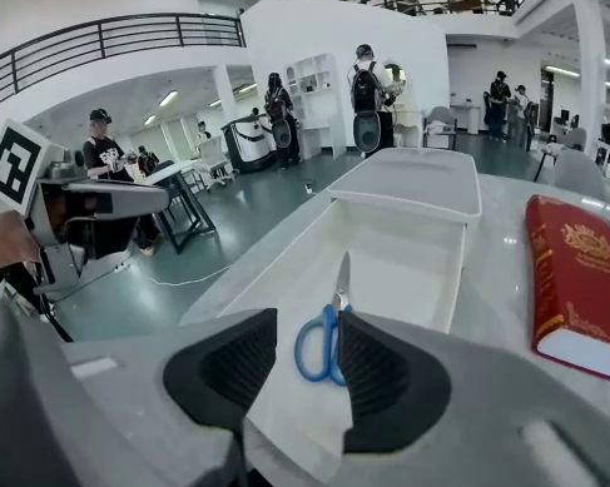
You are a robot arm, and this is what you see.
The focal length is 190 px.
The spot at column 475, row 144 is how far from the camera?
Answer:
2718 mm
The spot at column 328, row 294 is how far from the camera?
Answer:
220 mm
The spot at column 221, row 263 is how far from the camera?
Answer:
1535 mm
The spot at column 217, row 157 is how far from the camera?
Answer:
3025 mm
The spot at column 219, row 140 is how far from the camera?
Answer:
2964 mm
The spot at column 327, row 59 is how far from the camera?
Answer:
2355 mm
